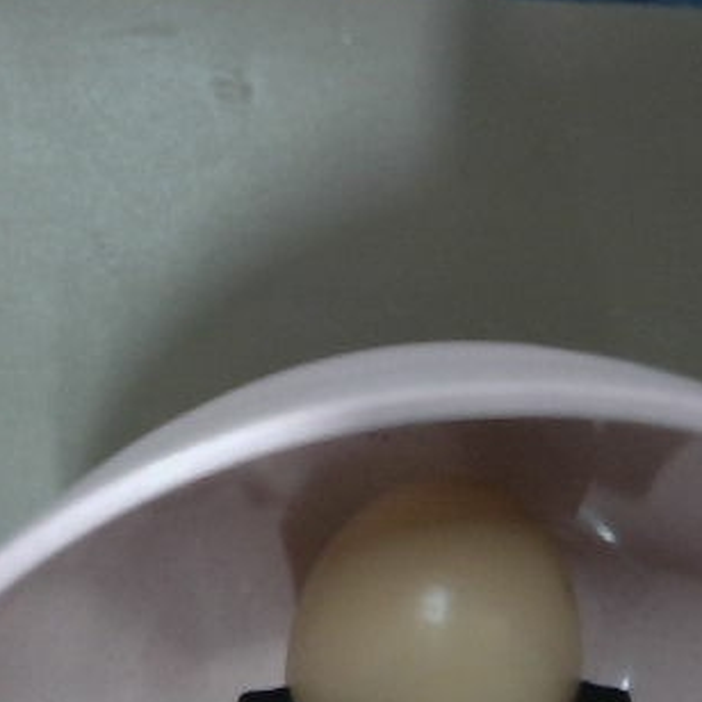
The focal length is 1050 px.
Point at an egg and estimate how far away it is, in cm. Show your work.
Position in the image: (436, 625)
Opposite edges: (288, 674), (577, 674)
Apparent size = 577 - 288 = 289 px
True size: about 4.0 cm
Distance = focal length * true size / apparent size = 1050 * 4.0 / 289 = 14.5 cm
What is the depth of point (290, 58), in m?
0.149
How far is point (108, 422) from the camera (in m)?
0.166
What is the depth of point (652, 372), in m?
0.151
